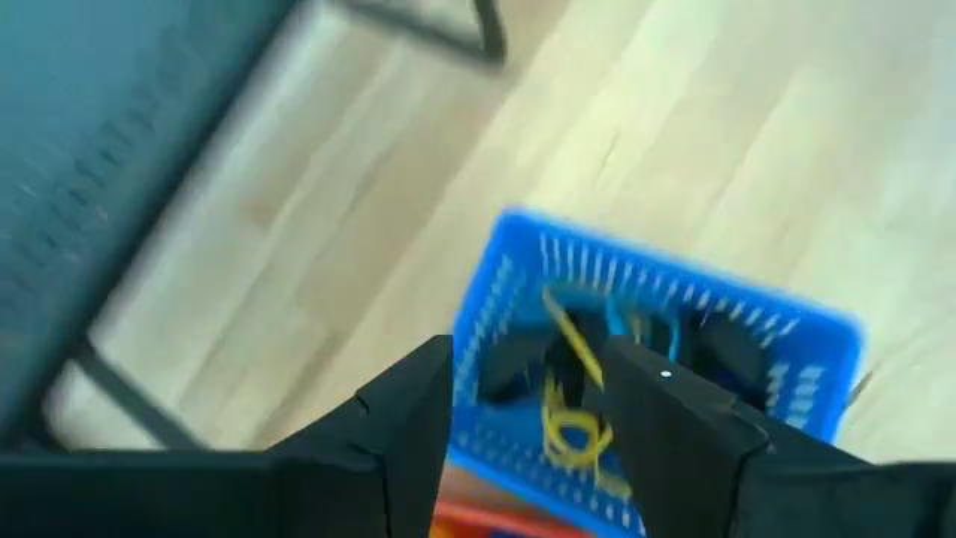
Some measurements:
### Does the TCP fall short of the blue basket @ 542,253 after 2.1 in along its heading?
yes

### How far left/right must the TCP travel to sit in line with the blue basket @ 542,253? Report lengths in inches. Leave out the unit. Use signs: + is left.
-0.8

